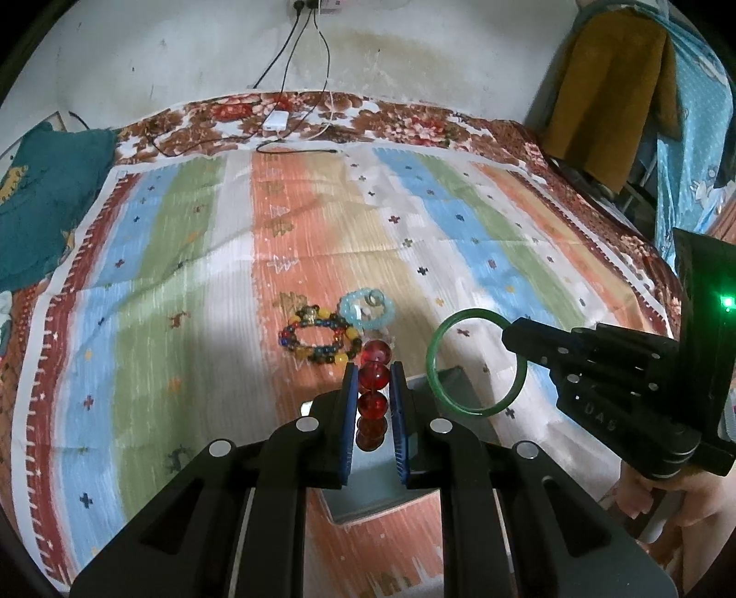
pixel (x=498, y=168) depth value (centimetres)	83.2
sensor-to-pixel (x=586, y=357) distance (centimetres)	13.6
pixel (x=531, y=159) depth estimate (centimetres)	93.9
